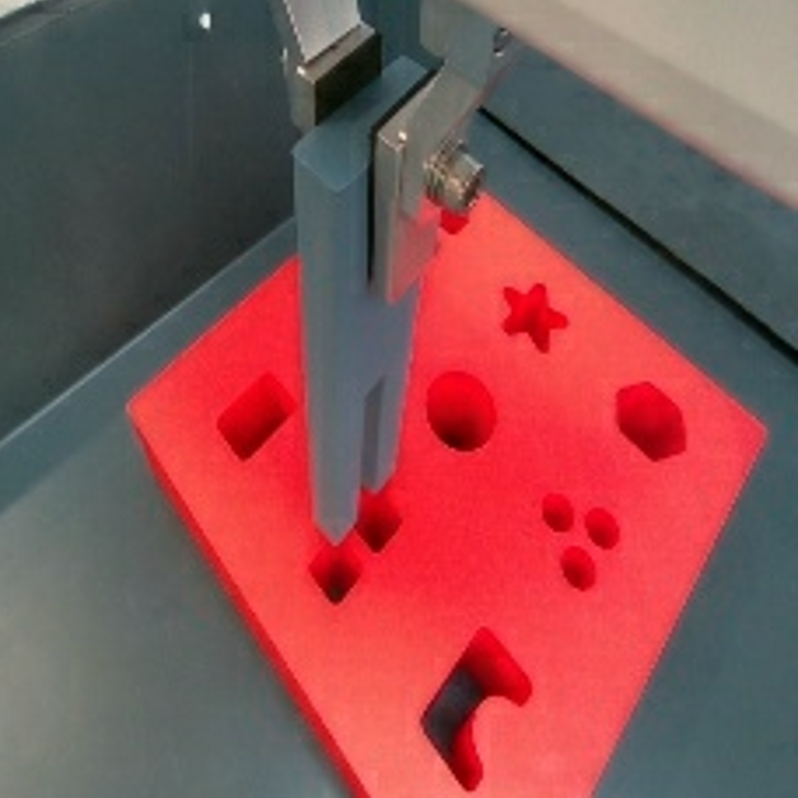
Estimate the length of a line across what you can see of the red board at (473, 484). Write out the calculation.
Physical size ≈ 22.8 cm
Opposite edges: (284, 674), (636, 322)
Size in pixels = sqrt((636 - 284)^2 + (674 - 322)^2) = 498 px
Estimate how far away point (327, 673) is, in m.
0.215
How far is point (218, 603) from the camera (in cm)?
27.6
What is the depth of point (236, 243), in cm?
38.1
